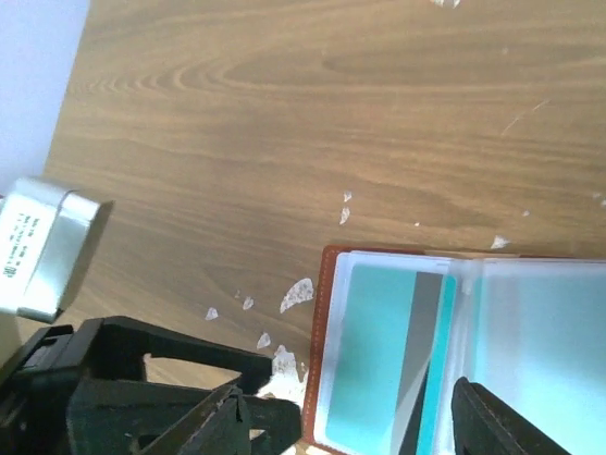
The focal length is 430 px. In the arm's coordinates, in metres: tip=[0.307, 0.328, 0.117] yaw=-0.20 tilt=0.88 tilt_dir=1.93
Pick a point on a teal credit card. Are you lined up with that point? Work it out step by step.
Teal credit card: pixel (398, 310)
Spot straight below the gripper: (483, 390)
Error right in the picture ≈ -0.032 m
Error up in the picture ≈ 0.035 m
Picture right, in the arm's axes = (cos(yaw), sin(yaw)) = (cos(-0.20), sin(-0.20)) = (0.980, -0.199)
Picture up, in the arm's axes = (-sin(yaw), cos(yaw)) = (0.199, 0.980)
Move = error right × picture right + error up × picture up = -0.032 × (0.980, -0.199) + 0.035 × (0.199, 0.980) = (-0.024, 0.041) m
Target = tip + move = (0.307, 0.328) + (-0.024, 0.041) = (0.283, 0.369) m
Distance to move = √((-0.024)² + 0.041²) = 0.048 m
Lined up (within 0.02 m)? 0.048 ≥ 0.02, so no
